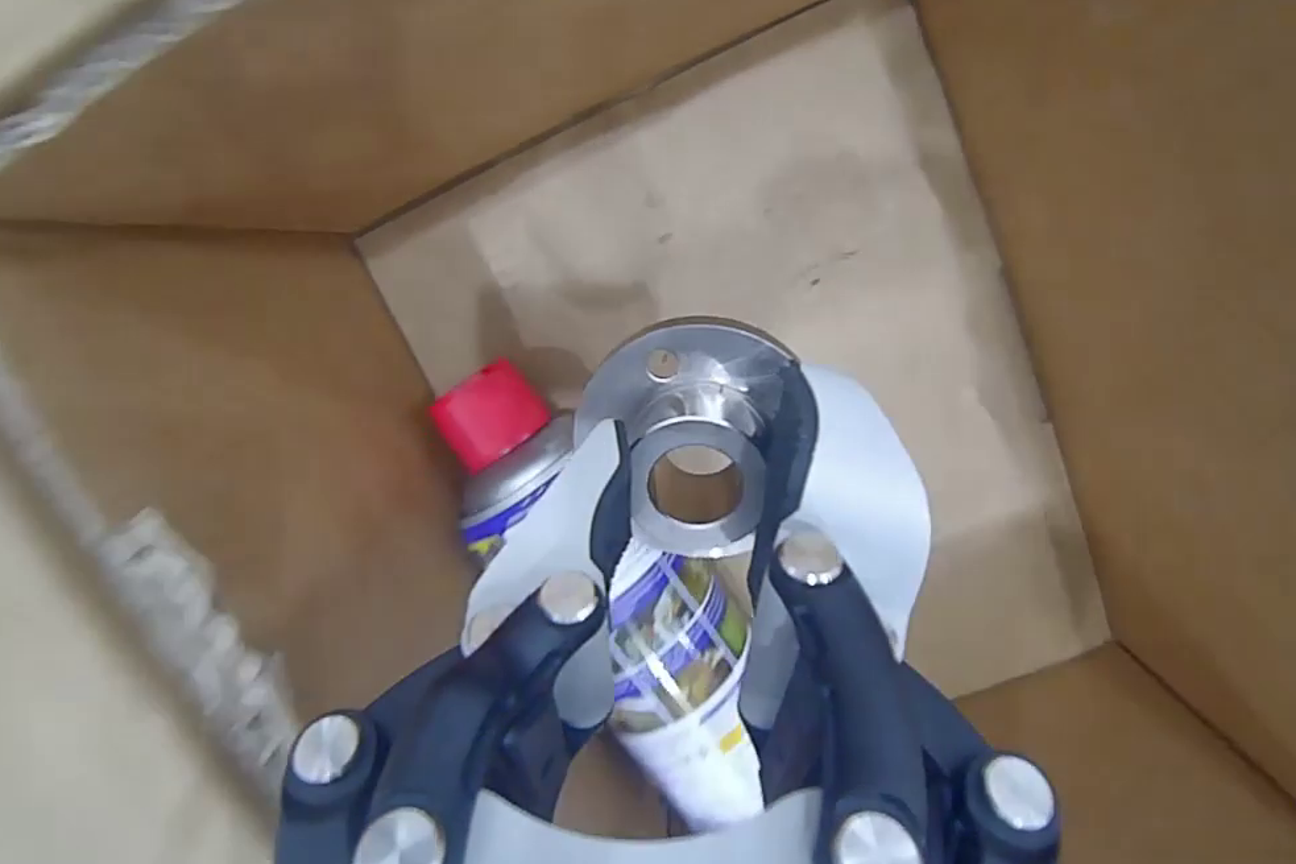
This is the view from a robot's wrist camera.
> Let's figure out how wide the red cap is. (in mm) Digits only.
32
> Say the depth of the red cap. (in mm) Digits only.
204
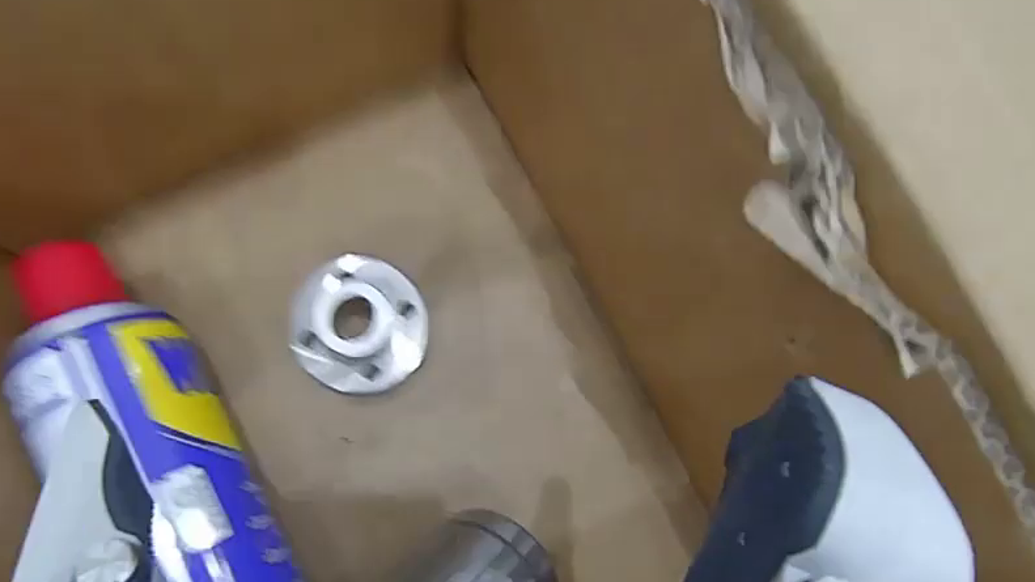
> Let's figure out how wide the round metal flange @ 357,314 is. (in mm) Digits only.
57
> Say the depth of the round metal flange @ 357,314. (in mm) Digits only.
263
